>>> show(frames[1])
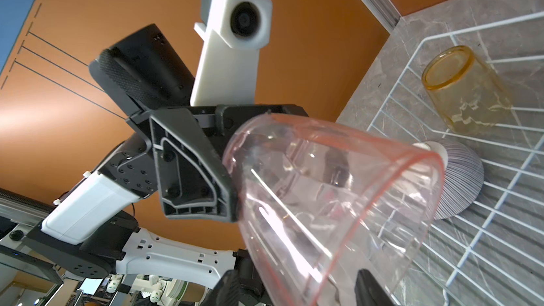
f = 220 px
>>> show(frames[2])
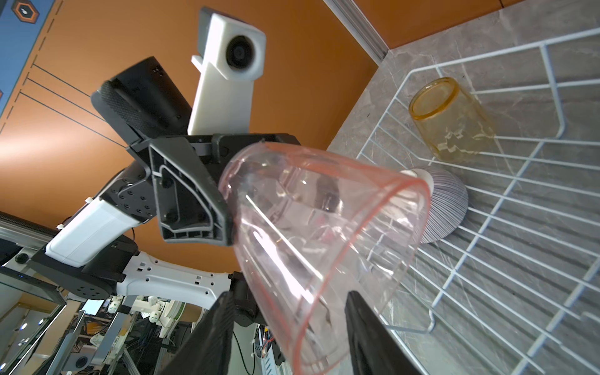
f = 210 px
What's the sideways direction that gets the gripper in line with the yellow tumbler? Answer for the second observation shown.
right
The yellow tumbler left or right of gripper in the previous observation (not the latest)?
right
